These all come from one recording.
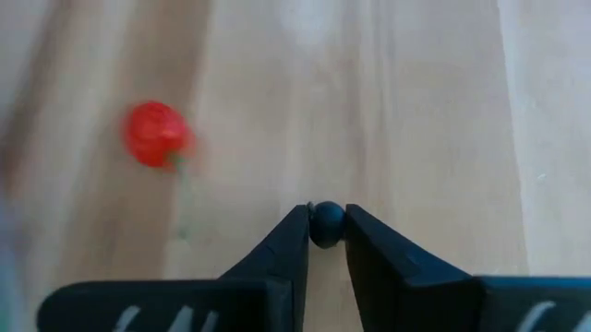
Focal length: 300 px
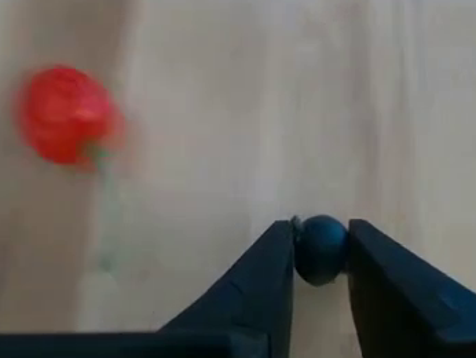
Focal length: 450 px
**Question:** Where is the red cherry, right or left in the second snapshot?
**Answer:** Left.

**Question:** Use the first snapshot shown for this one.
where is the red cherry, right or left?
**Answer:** Left.

